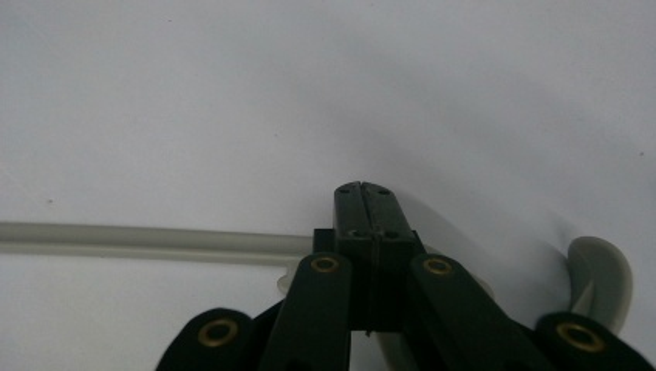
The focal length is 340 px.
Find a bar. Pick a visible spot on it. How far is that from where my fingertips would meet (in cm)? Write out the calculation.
Where the fingertips would meet: pixel (354, 204), depth ≈ 11.2 cm
Bar: pixel (153, 237), depth ≈ 12.2 cm
Forward = object depth - fingertip depth = 12.2 - 11.2 = 1.0 cm
Right of the fingertips ≈ -7.2 cm
Down from the fingertips ≈ 1.2 cm
Distance = sqrt(forward^2 + right^2 + down^2) = sqrt(1.0^2 + (-7.2)^2 + 1.2^2) = 7.4 cm
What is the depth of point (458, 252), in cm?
11.8
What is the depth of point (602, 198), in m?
0.121
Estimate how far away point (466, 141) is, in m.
0.129
